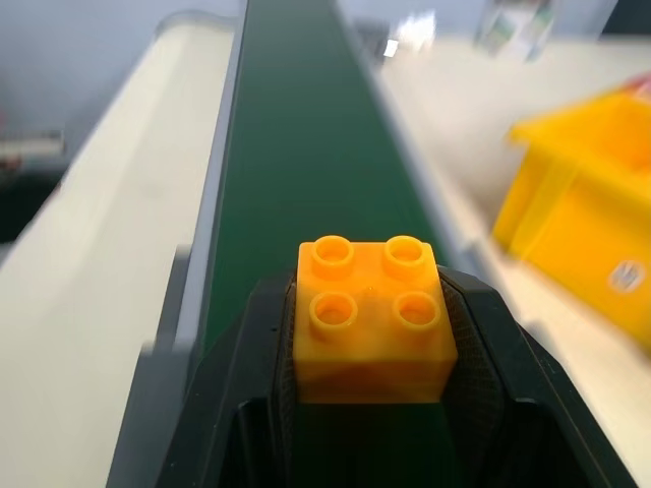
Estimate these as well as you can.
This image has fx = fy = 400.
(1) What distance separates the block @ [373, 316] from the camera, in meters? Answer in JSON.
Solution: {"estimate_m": 0.084}
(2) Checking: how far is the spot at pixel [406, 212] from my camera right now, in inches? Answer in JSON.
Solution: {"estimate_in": 6.0}
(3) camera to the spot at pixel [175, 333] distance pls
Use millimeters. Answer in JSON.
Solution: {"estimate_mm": 102}
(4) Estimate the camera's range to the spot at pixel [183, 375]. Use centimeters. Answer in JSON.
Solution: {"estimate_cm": 9.3}
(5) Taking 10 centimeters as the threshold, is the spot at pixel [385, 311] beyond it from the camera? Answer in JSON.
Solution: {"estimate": false}
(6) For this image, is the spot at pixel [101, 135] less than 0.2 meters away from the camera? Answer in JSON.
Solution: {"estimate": false}
